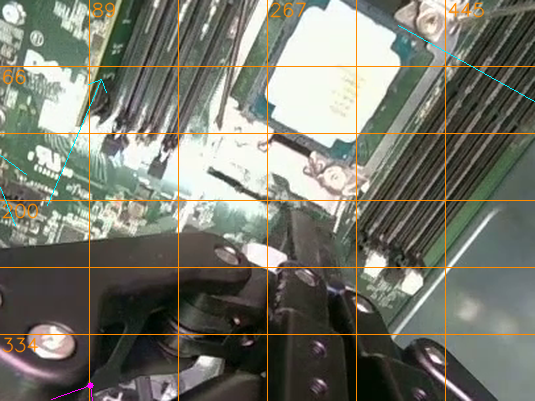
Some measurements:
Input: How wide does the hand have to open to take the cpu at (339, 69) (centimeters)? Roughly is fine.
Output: around 4 cm
